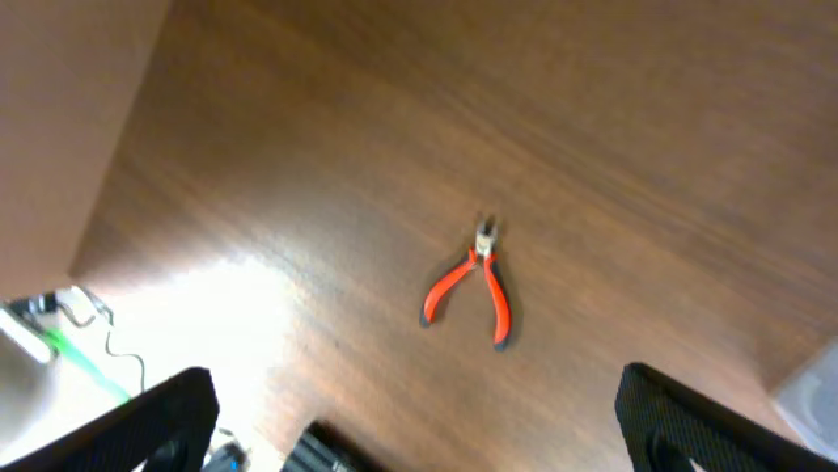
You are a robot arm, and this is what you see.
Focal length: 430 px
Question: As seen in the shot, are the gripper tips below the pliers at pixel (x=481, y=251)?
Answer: Yes.

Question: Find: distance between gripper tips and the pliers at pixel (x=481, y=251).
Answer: The gap is 0.263 m.

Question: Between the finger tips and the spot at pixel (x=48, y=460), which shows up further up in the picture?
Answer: The finger tips are further up in the picture.

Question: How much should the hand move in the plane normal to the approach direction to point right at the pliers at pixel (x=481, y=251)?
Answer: It's 0.051 m right and 0.093 m down.

